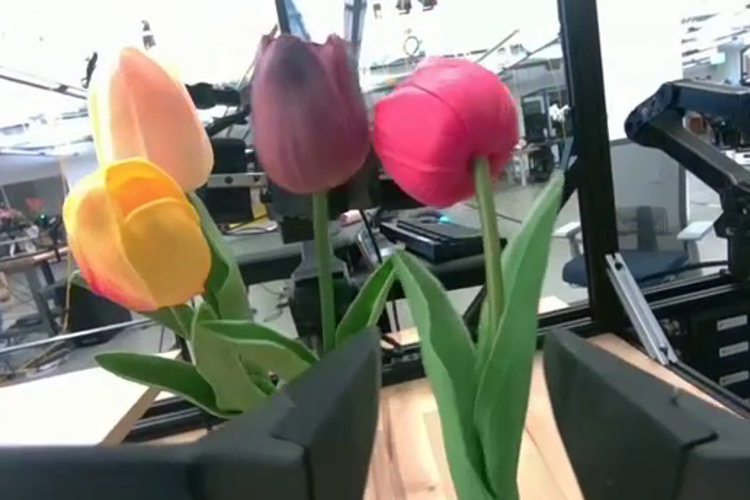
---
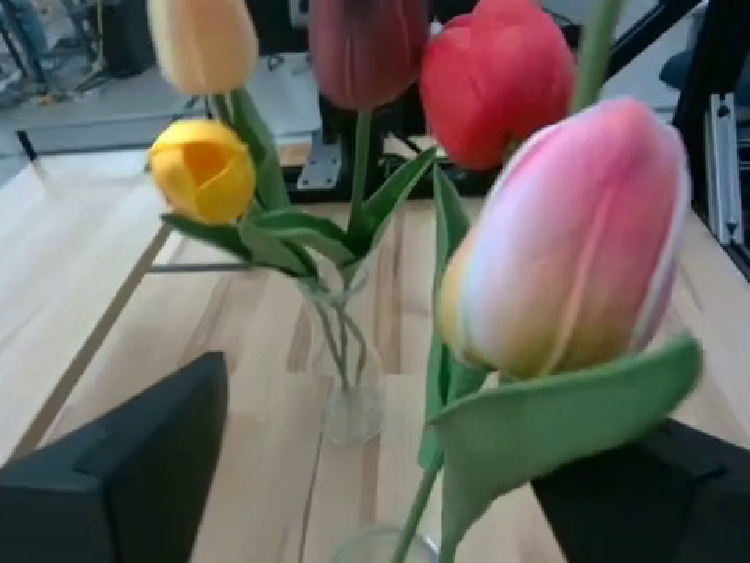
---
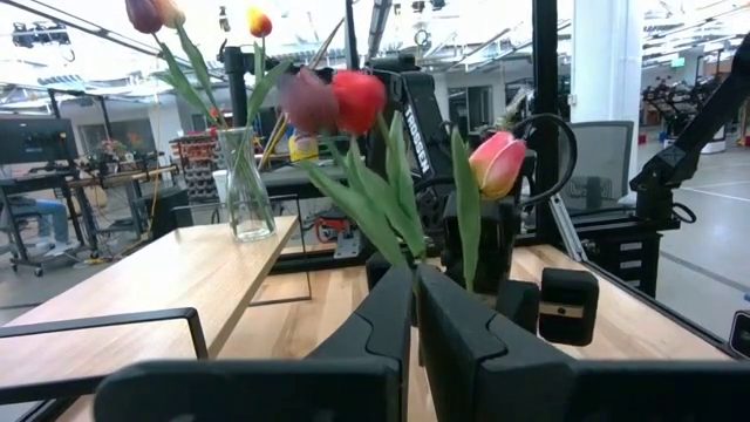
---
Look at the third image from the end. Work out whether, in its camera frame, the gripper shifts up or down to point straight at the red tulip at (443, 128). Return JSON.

{"result": "up"}

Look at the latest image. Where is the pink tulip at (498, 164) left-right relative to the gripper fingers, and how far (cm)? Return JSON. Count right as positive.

{"right_cm": 8.0}

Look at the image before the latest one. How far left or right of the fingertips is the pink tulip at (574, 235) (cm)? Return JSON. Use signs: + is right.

{"right_cm": 2.4}

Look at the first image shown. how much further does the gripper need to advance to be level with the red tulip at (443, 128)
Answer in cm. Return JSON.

{"result_cm": 3.2}

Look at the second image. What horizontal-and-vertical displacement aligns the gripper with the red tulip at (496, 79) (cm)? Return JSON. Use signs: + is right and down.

{"right_cm": 3.2, "down_cm": -6.1}

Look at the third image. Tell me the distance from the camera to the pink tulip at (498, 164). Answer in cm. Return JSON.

{"result_cm": 28.5}

